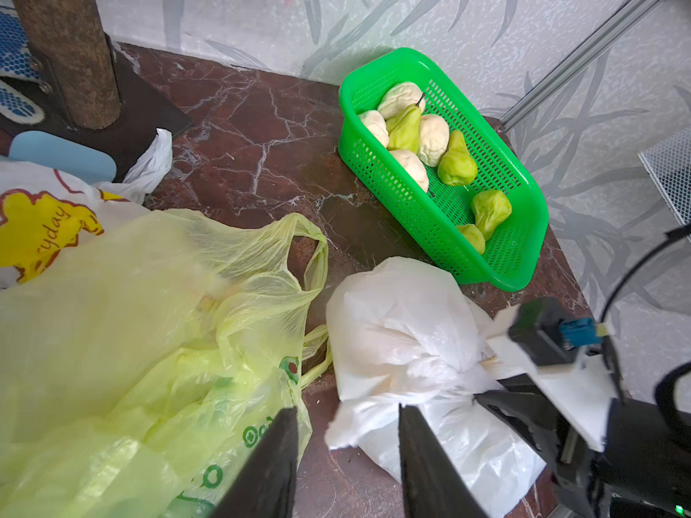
1. In the wrist camera image, does the yellow-green bag at 159,380 need to be moved right or left to be at the green basket at 429,214?
right
2. Destination is the green basket at 429,214. Moving the yellow-green bag at 159,380 there: closer to the camera or farther from the camera?
farther
3. In image coordinates, must the yellow-green bag at 159,380 move up or down to reach the green basket at 429,214?
up
